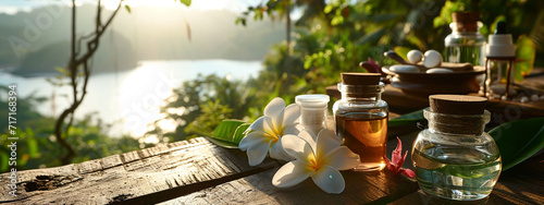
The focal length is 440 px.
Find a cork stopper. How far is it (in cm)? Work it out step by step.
Location: (457, 104)
Edge pixels: (429, 101), (484, 105)
Span in the image = √((484 - 429)² + (105 - 101)²) = 55 px
True span ≈ 4.6 cm
Distance from the camera = focal length · true span / span in the image = 440 · 4.6 / 55 = 36.8 cm
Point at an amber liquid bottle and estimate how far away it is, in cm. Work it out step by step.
Location: (362, 119)
Edge pixels: (357, 73), (370, 170)
Span in the image = √((370 - 357)² + (170 - 73)²) = 98 px
True span ≈ 9.9 cm
Distance from the camera = focal length · true span / span in the image = 440 · 9.9 / 98 = 44.4 cm
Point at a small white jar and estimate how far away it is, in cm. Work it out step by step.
Location: (313, 111)
Edge pixels: (310, 94), (317, 133)
Span in the image = √((317 - 310)² + (133 - 94)²) = 40 px
True span ≈ 4.5 cm
Distance from the camera = focal length · true span / span in the image = 440 · 4.5 / 40 = 49.5 cm
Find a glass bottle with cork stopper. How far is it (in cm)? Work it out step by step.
Location: (456, 149)
Edge pixels: (453, 95), (459, 200)
Span in the image = √((459 - 453)² + (200 - 95)²) = 105 px
True span ≈ 8.9 cm
Distance from the camera = focal length · true span / span in the image = 440 · 8.9 / 105 = 37.3 cm
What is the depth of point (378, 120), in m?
0.447
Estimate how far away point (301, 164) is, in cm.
42.4
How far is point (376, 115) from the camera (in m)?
0.447
